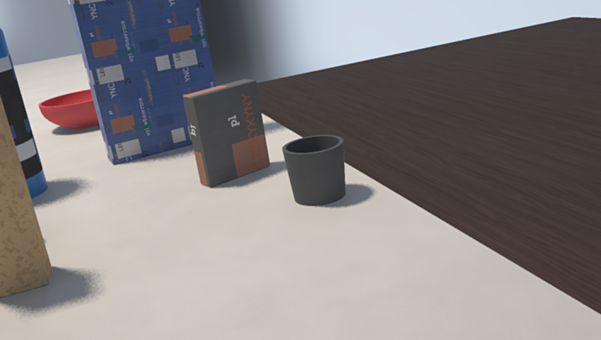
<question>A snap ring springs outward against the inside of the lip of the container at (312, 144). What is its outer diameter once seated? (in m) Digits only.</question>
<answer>0.032</answer>
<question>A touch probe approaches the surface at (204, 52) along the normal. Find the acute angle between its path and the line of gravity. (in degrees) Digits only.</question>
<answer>90</answer>
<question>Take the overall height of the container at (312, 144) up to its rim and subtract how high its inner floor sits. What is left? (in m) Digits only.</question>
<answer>0.027</answer>
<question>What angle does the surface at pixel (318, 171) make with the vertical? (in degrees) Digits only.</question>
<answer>4</answer>
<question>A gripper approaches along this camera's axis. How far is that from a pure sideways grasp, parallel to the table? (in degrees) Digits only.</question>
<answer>18</answer>
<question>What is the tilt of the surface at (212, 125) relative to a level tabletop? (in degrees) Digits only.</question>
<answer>90</answer>
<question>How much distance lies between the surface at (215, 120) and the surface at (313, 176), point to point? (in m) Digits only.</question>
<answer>0.092</answer>
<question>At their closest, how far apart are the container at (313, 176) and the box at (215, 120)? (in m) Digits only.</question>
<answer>0.058</answer>
